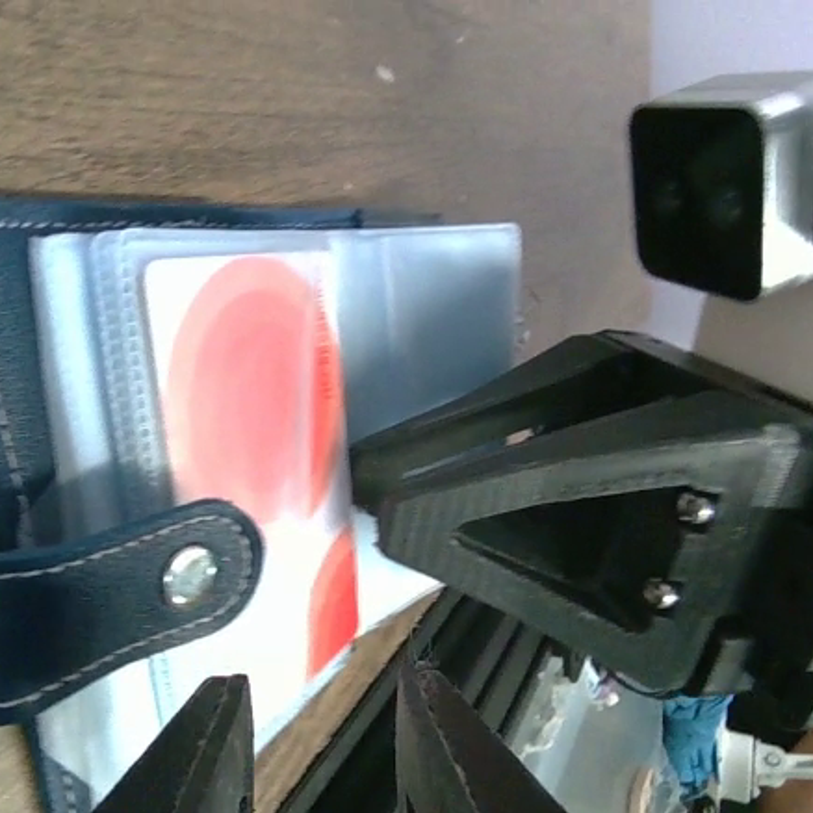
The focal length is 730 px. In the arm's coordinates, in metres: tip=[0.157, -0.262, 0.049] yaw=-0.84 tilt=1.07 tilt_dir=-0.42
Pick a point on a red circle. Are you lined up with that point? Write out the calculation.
Red circle: at (336, 585)
Spot straight below the gripper: (146, 671)
Offset right in the image ≈ 0.057 m
Offset up in the image ≈ 0.000 m
Image right, in the arm's axes = (cos(yaw), sin(yaw)) = (cos(-0.84), sin(-0.84)) = (0.667, -0.745)
Image up, in the arm's axes = (-sin(yaw), cos(yaw)) = (0.745, 0.667)
Move = offset right × image right + offset up × image up = 0.057 × (0.667, -0.745) + 0.000 × (0.745, 0.667) = (0.038, -0.042) m
Target = tip + move = (0.157, -0.262) + (0.038, -0.042) = (0.195, -0.304) m
Length of the move = √(0.038² + (-0.042)²) = 0.057 m
Lined up (within 0.02 m)? 0.057 ≥ 0.02, so no
